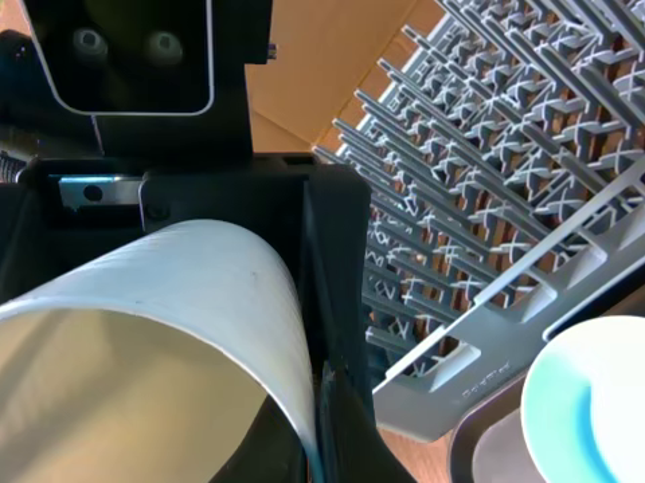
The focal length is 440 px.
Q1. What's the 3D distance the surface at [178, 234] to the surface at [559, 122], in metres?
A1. Estimated: 0.42m.

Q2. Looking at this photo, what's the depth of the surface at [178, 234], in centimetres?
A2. Somewhere near 12cm.

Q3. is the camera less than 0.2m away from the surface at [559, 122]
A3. no

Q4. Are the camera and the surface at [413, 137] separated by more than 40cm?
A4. yes

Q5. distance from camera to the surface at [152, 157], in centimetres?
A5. Close to 14cm.

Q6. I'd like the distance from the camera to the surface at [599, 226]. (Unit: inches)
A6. Somewhere near 11in.

